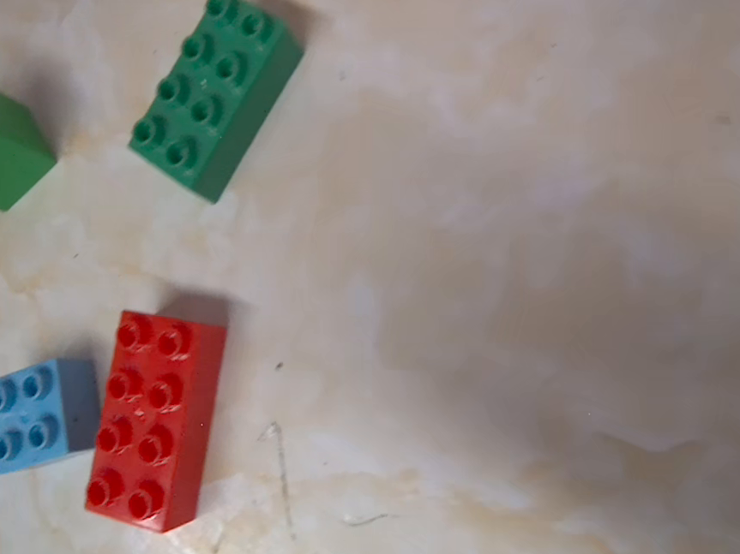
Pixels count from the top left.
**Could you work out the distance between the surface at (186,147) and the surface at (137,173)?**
4 centimeters

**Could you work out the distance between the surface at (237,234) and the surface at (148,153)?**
4 centimeters

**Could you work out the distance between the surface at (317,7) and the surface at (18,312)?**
17 centimeters

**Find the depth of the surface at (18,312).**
23 centimeters

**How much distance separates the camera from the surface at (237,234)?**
21 centimeters

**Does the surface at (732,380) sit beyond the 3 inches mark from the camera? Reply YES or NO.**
YES

